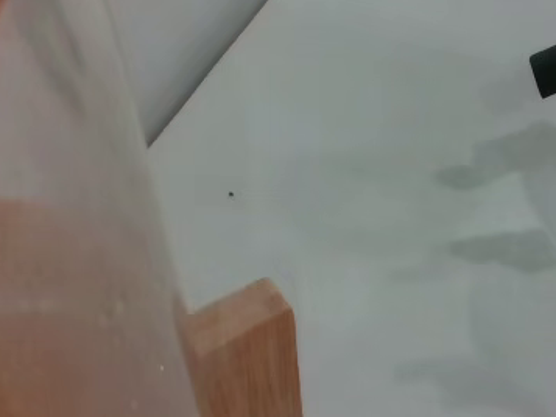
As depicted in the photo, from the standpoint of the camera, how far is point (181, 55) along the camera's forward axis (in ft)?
1.740

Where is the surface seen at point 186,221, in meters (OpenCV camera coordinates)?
(-0.046, 0.007, 0.475)

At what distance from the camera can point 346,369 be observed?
1.349ft

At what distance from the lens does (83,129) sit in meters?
0.461

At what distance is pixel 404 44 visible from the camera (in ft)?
1.796

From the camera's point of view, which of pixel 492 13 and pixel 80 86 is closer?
pixel 80 86

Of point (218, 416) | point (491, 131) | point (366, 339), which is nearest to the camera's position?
point (218, 416)

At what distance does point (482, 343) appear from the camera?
0.414 m

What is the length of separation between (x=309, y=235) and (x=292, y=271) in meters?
0.023

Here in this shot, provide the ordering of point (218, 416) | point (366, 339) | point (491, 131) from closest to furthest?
point (218, 416) → point (366, 339) → point (491, 131)

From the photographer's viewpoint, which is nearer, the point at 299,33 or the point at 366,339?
the point at 366,339

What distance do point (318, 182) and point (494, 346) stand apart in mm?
127

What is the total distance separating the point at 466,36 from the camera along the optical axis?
548 mm

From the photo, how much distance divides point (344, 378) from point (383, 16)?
0.810 ft

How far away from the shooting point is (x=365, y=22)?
0.562m

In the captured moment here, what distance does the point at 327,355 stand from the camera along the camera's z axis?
0.417 m

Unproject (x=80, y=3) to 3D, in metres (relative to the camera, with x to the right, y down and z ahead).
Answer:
(-0.090, -0.094, 0.447)

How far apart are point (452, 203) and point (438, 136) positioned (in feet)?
0.155

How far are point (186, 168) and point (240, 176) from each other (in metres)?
0.029

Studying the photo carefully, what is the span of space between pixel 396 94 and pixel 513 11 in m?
0.098

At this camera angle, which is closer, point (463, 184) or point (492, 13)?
point (463, 184)

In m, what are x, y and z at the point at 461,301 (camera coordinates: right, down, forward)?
(0.084, 0.042, 0.429)

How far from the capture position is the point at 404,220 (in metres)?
0.463
